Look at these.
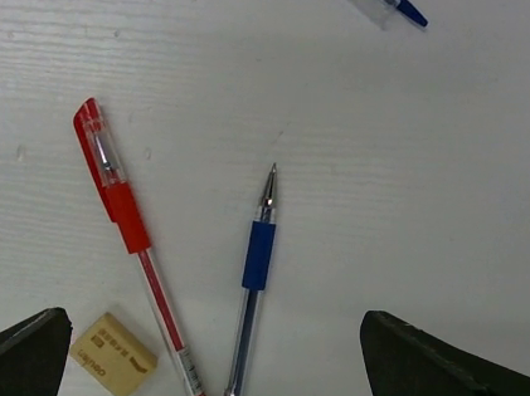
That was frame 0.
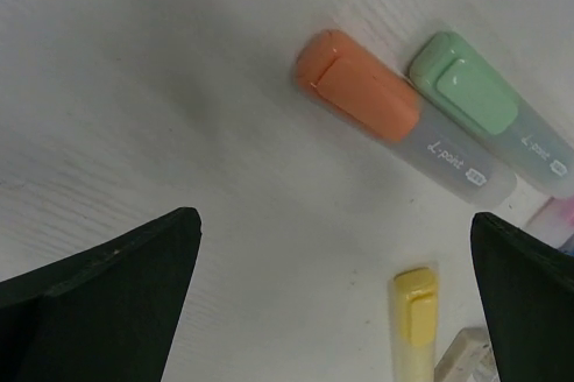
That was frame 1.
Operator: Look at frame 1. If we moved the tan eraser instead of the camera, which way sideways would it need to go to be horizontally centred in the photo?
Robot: Left.
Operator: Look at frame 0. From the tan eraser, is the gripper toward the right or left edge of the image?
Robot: Right.
